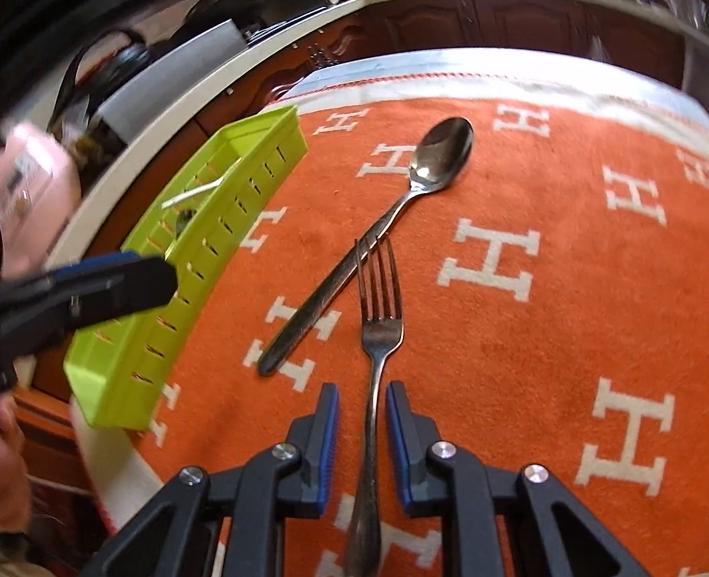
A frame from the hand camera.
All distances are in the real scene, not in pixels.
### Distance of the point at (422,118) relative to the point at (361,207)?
118 millimetres.

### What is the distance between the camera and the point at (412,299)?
147 millimetres.

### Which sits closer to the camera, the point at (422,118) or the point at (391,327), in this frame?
The point at (391,327).

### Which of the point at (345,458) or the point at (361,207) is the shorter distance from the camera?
The point at (345,458).

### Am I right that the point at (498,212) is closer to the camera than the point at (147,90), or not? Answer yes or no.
Yes.

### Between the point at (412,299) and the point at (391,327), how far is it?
18 millimetres.

